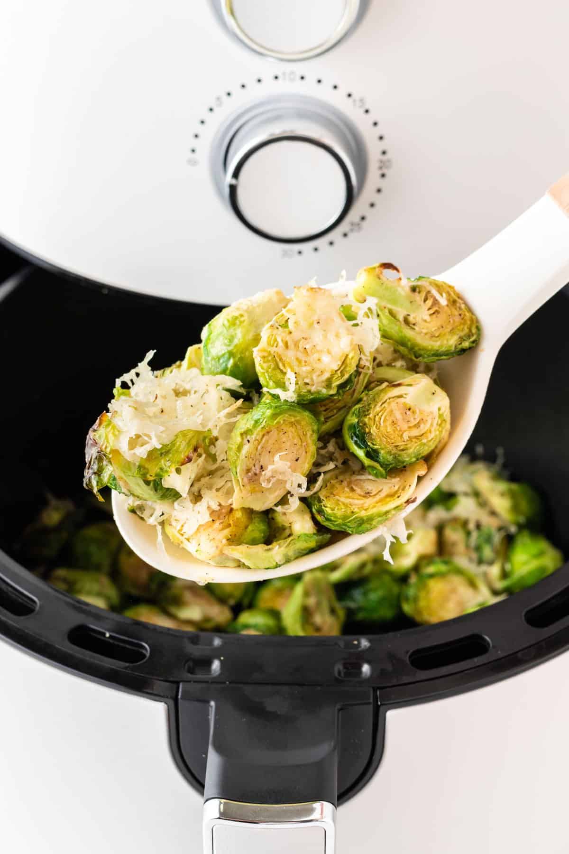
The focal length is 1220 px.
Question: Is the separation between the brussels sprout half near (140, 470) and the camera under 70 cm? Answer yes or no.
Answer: Yes.

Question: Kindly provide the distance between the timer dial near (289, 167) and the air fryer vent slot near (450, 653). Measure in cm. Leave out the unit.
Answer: 16.2

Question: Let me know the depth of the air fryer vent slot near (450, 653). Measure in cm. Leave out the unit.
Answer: 38.4

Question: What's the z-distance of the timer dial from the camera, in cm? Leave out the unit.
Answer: 38.8

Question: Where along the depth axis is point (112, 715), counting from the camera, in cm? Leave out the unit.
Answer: 37.1

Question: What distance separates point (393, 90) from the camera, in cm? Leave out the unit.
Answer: 37.9

